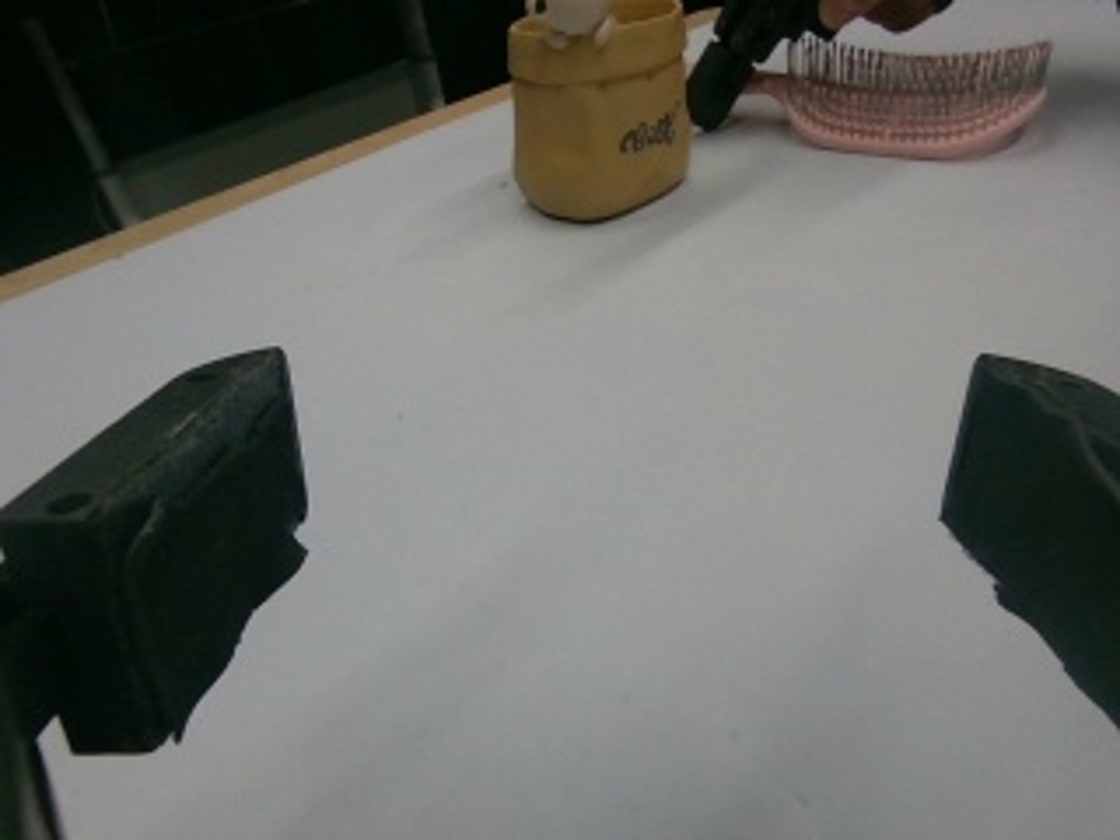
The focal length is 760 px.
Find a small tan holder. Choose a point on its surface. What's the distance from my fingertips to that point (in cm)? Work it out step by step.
Where the fingertips would meet: at (642, 433), depth ~ 11.2 cm
Small tan holder: at (603, 131), depth ~ 31.8 cm
Ahead = object depth - fingertip depth = 31.8 - 11.2 = 20.6 cm
Right of the fingertips ~ 0.2 cm
Down from the fingertips ~ -12.3 cm
Total distance = sqrt(ahead**2 + right**2 + down**2) = sqrt(20.6**2 + 0.2**2 + (-12.3)**2) = 24.0 cm
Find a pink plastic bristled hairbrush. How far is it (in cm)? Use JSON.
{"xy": [876, 103], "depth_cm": 37.0}
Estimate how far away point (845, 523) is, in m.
0.190
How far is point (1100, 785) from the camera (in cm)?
13.5
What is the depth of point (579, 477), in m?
0.215
